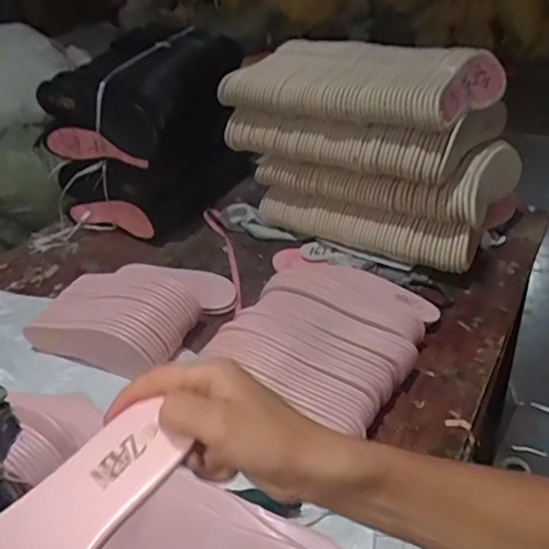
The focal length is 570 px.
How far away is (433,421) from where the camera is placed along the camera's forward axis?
0.695 metres

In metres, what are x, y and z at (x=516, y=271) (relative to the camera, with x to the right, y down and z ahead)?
(0.407, -0.005, 0.958)

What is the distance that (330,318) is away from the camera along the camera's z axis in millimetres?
744

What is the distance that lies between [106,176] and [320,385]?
605mm

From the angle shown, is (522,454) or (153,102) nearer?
(153,102)

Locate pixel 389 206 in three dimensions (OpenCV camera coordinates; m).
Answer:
(0.183, -0.108, 0.908)

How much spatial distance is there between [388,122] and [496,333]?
13.30 inches

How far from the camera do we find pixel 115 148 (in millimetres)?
981

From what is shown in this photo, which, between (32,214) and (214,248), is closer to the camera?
(214,248)

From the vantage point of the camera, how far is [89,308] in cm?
80.8

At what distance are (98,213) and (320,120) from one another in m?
0.491

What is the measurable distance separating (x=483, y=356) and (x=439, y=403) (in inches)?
4.37

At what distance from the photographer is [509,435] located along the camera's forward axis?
1.203 m

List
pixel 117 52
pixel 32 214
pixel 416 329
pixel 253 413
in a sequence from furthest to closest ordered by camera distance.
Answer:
pixel 32 214, pixel 117 52, pixel 416 329, pixel 253 413

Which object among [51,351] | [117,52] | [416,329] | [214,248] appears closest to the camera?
[416,329]

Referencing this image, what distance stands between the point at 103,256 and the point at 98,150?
0.193 m

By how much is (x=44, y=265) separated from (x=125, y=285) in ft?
0.985

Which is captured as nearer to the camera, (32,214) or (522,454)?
(522,454)

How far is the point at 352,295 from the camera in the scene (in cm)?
79.6

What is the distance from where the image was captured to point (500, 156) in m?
1.017

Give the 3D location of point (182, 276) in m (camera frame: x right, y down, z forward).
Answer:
(-0.144, 0.003, 0.893)

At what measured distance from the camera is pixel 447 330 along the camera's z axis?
2.733ft

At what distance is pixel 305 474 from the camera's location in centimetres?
33.2
